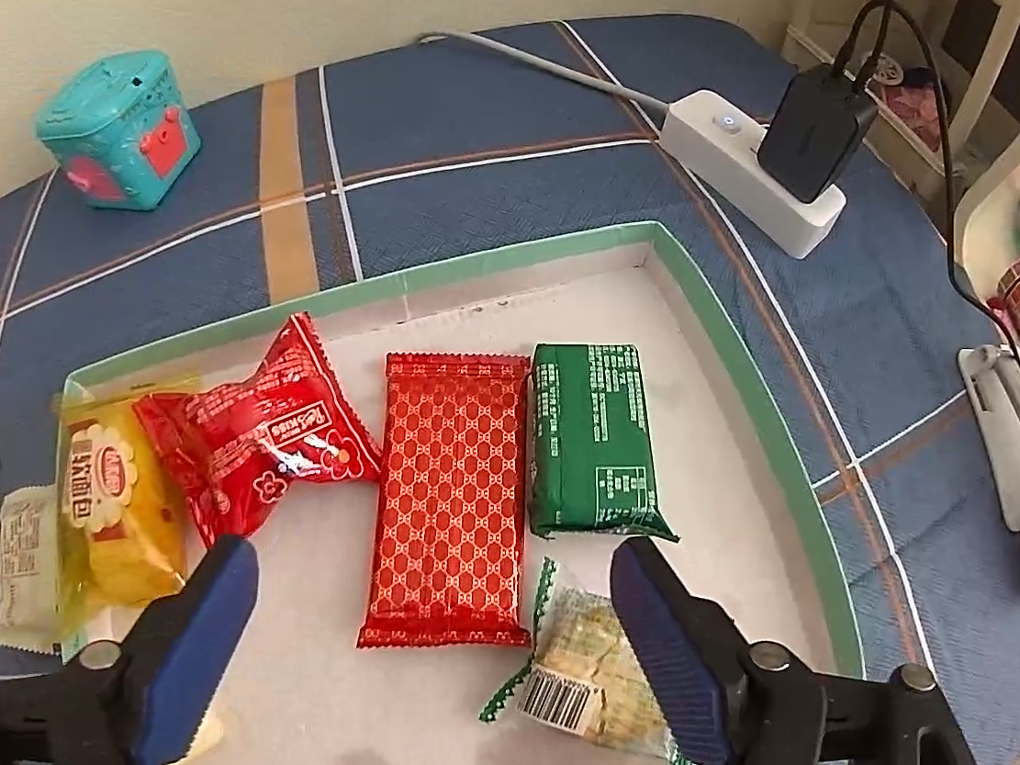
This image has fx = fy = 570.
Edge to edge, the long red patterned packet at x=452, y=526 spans 2.1 in.
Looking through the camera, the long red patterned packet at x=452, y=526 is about 7.9 in away.
